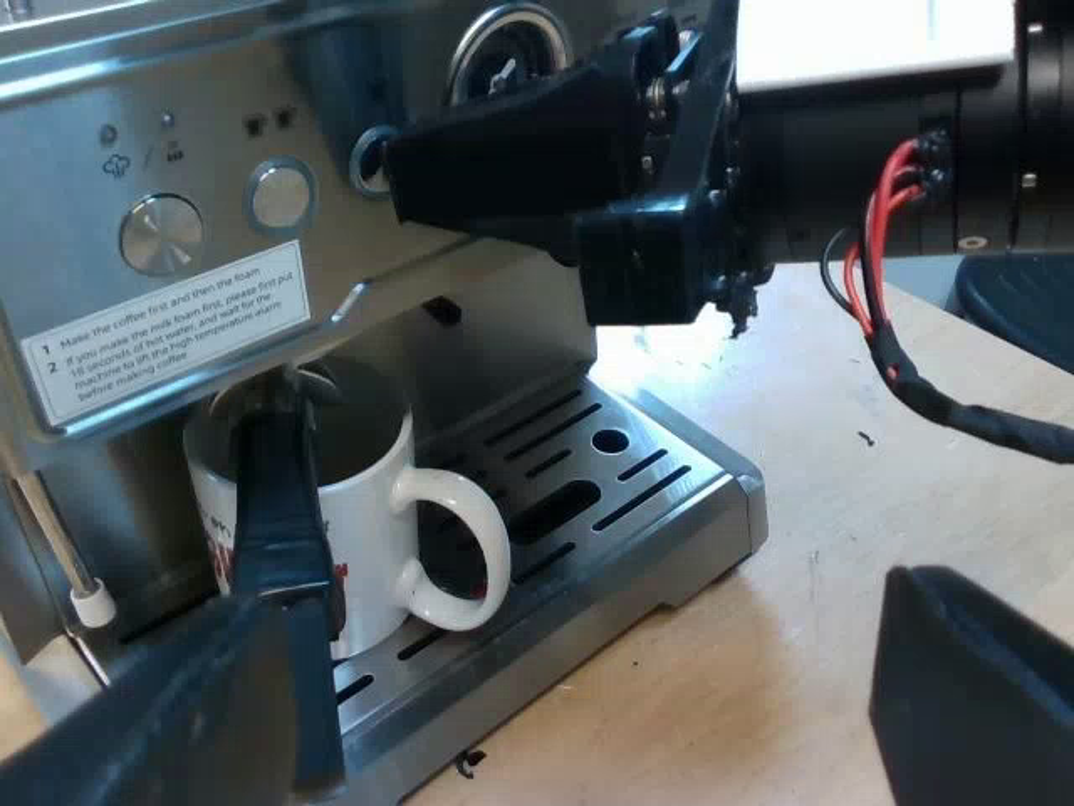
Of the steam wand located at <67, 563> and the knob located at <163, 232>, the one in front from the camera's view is the knob.
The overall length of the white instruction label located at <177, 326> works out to 68 millimetres.
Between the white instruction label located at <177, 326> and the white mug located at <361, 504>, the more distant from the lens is the white mug.
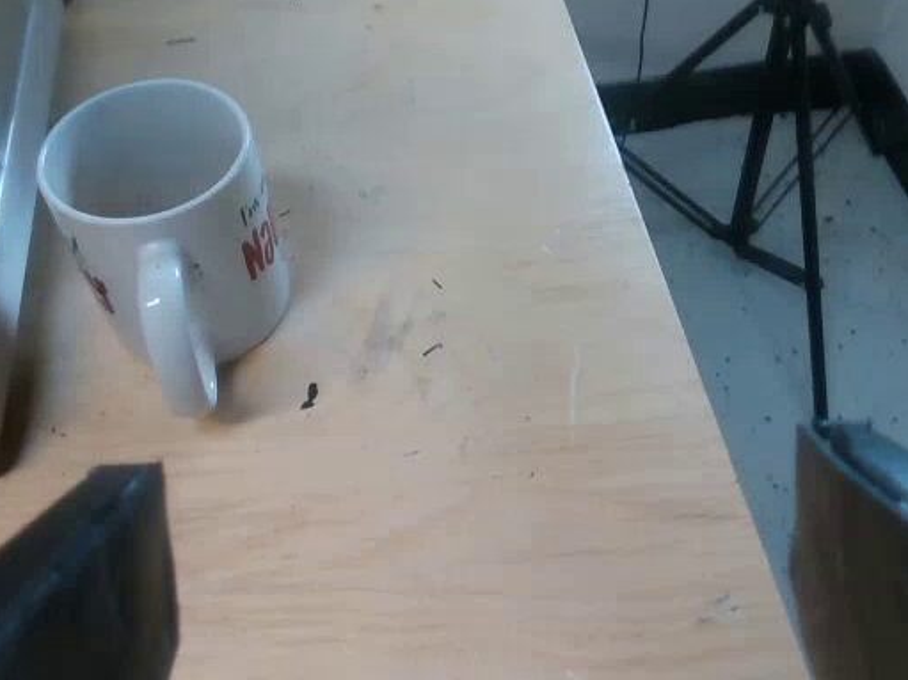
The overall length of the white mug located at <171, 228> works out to 123 millimetres.
